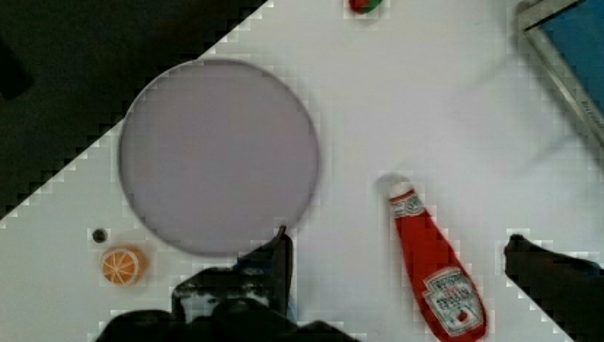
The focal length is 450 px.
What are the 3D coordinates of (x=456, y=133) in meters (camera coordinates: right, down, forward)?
(0.193, -0.047, 0.558)

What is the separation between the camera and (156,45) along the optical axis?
3.921ft

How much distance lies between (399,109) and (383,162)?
0.068 meters

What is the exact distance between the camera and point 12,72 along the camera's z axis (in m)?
1.193

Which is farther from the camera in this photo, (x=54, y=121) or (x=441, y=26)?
(x=54, y=121)

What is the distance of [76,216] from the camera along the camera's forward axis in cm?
56.1

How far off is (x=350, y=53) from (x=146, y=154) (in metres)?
0.280

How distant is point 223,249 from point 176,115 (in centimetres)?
17.2

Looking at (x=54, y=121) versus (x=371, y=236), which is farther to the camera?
(x=54, y=121)

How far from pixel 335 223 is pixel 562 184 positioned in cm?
28.7

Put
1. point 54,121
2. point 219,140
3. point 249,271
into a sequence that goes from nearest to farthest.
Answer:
point 249,271 < point 219,140 < point 54,121

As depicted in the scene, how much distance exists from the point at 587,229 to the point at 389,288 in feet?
0.845

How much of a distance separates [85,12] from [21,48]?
194 mm

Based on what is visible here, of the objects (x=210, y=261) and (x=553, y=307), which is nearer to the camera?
(x=553, y=307)

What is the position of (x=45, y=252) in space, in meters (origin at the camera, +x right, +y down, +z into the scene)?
(-0.316, 0.100, 0.562)

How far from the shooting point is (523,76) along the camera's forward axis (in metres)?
0.560

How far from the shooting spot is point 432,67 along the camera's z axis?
558 mm

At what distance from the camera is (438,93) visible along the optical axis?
55.8 cm

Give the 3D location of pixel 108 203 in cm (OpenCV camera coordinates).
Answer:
(-23.9, 3.9, 56.0)

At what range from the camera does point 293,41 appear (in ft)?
1.836

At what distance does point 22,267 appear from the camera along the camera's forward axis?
561mm

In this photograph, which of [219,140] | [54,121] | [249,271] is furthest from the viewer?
[54,121]

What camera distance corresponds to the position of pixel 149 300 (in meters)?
0.560
